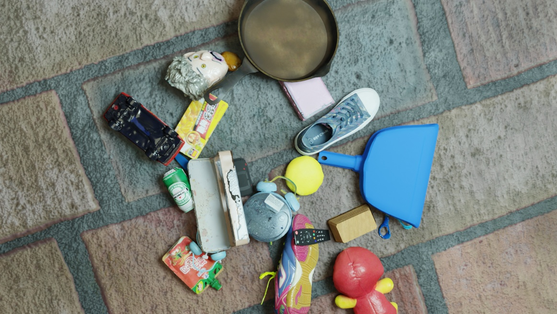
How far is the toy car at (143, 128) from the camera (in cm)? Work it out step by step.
Endpoints: (111, 102), (177, 154)
True size: about 18.9 cm
Apparent size = sqrt((177 - 111)^2 + (154 - 102)^2) = 84 px
Focal length: about 440 px
Depth = focal length * true size / apparent size = 440 * 18.9 / 84 = 99.0 cm
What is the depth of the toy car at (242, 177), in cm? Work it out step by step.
Endpoints: (239, 157), (248, 195)
True size: about 9.2 cm
Apparent size = sqrt((248 - 239)^2 + (195 - 157)^2) = 39 px
Depth = focal length * true size / apparent size = 440 * 9.2 / 39 = 103.8 cm
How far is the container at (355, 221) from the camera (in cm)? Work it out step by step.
Endpoints: (331, 233), (372, 215)
True size: about 10.8 cm
Apparent size = sqrt((372 - 331)^2 + (233 - 215)^2) = 45 px
Depth = focal length * true size / apparent size = 440 * 10.8 / 45 = 105.6 cm
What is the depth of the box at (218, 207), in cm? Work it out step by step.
Endpoints: (206, 158), (224, 250)
True size: about 21.1 cm
Apparent size = sqrt((224 - 206)^2 + (250 - 158)^2) = 94 px
Depth = focal length * true size / apparent size = 440 * 21.1 / 94 = 98.8 cm
